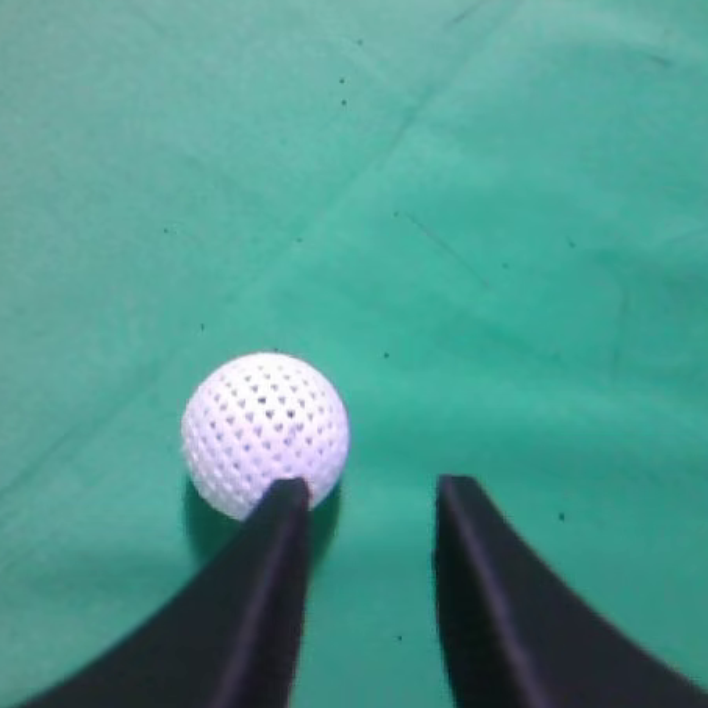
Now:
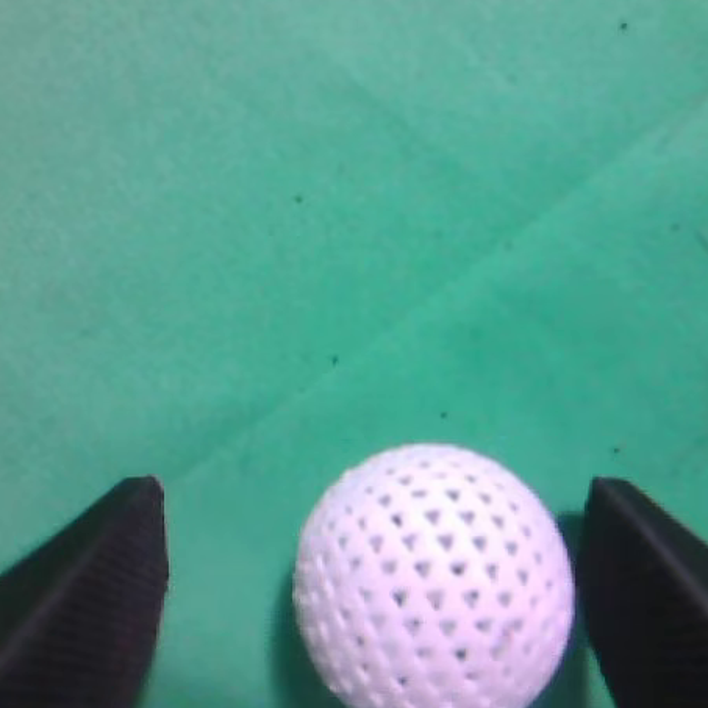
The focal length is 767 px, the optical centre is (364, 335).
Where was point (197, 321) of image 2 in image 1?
[111, 315]
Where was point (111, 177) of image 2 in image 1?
[46, 235]
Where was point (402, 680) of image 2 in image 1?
[237, 466]
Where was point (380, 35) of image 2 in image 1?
[201, 128]
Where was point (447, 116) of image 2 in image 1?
[249, 169]
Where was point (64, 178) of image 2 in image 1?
[17, 240]
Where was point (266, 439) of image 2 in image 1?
[165, 383]
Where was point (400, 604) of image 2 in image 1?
[235, 431]
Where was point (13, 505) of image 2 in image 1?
[6, 451]
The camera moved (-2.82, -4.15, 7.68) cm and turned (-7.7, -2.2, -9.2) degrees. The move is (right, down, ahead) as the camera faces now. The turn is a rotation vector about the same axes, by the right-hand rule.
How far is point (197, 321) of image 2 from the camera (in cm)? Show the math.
In image 1: (111, 315)
Lens distortion: small
Without the rotation = (111, 315) rotated by (7.7, 2.2, 9.2) degrees = (154, 174)
Parallax in y = 174 - 321 = -147 px
Pixels from centre = 174 - 335 = -161 px
Depth = (focal length · move down - pixels from centre · move ahead) / parallax = (767 · (-4.15) - (-161) · 7.68) / (-147) = (-3183.05 - (-1236.48)) / (-147) = -1946.57 / (-147) = 13.2 cm
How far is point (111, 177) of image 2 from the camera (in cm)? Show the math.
In image 1: (46, 235)
Lens distortion: small
Without the rotation = (46, 235) rotated by (7.7, 2.2, 9.2) degrees = (99, 82)
Parallax in y = 82 - 177 = -95 px
Pixels from centre = 82 - 335 = -253 px
Depth = (focal length · move down - pixels from centre · move ahead) / parallax = (767 · (-4.15) - (-253) · 7.68) / (-95) = (-3183.05 - (-1943.04)) / (-95) = -1240.01 / (-95) = 13.1 cm
